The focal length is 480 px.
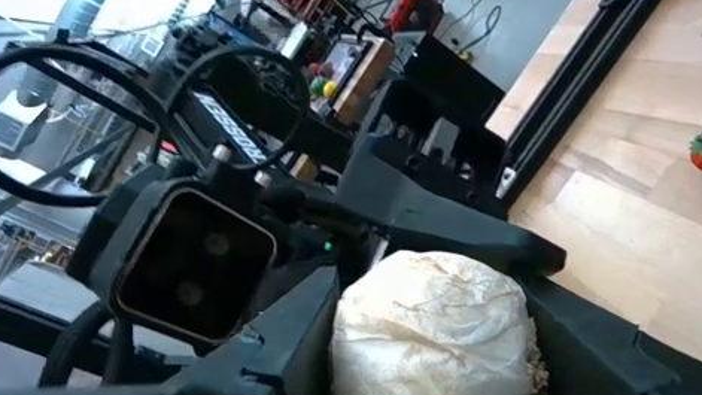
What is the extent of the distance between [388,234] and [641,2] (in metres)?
0.590

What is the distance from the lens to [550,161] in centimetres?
58.0

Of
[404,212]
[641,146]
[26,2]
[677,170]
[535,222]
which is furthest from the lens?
[26,2]

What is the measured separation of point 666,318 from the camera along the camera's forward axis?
0.353m

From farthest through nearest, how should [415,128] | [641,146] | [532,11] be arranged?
1. [532,11]
2. [641,146]
3. [415,128]

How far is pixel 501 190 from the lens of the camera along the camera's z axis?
0.604 meters

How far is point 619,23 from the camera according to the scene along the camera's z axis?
580 mm

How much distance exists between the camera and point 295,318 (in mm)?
79

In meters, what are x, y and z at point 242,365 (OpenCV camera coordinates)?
(-0.014, 0.023, 0.065)

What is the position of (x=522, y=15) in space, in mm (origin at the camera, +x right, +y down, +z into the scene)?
(981, -1038, 2716)

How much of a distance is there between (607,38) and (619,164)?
0.663ft

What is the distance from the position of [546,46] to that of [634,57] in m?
0.216

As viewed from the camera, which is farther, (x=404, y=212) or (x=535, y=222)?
(x=535, y=222)

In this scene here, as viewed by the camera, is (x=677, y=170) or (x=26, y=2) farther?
(x=26, y=2)

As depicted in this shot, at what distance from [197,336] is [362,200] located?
0.074 meters

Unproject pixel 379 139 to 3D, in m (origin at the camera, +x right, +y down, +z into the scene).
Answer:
(0.010, -0.020, 0.171)

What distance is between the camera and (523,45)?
2.508 m

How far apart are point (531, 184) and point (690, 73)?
20.5cm

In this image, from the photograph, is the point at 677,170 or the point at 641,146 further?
the point at 641,146

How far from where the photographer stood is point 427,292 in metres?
0.085

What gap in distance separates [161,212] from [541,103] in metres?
0.586

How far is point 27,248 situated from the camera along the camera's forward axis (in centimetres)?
368.9

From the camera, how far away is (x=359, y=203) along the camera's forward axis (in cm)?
15.2
